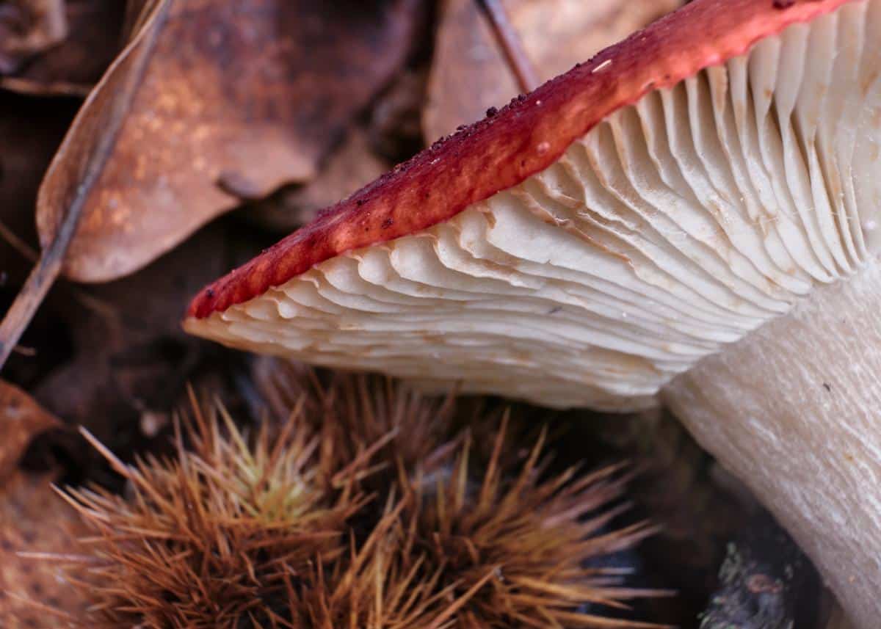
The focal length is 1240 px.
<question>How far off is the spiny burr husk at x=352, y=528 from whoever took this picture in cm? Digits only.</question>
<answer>12.6</answer>
